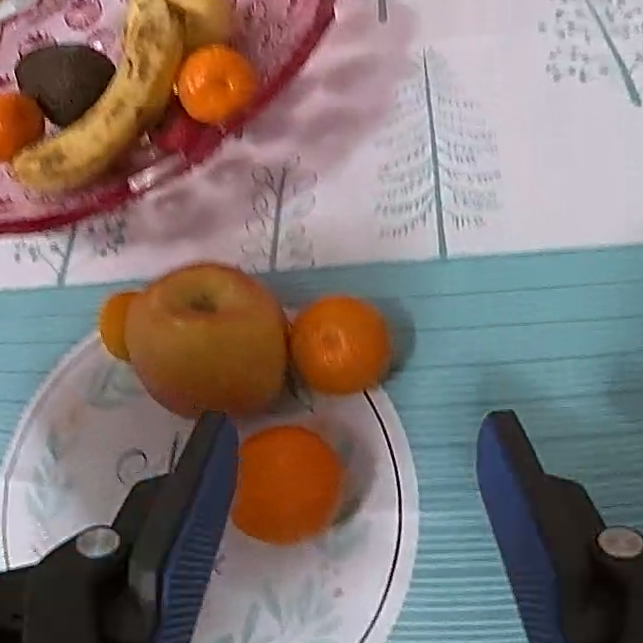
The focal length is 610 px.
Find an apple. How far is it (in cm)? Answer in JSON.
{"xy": [207, 333], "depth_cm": 20.9}
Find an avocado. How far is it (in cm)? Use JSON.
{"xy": [64, 77], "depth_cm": 32.8}
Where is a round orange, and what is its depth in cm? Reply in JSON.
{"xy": [291, 473], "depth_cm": 19.8}
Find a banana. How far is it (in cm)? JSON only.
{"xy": [86, 149], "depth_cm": 29.0}
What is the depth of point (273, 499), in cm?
19.5
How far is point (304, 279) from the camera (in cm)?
28.0
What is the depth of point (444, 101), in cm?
32.2
